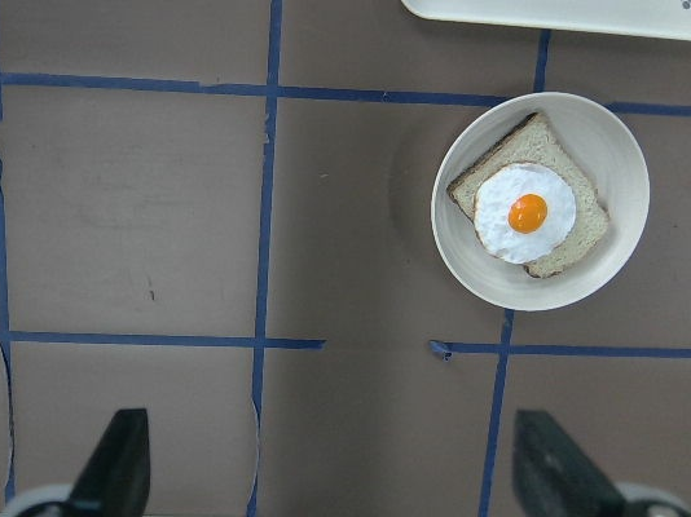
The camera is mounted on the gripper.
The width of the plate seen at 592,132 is 20 cm.
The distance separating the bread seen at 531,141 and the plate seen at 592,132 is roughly 6 cm.
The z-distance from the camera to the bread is 53 cm.
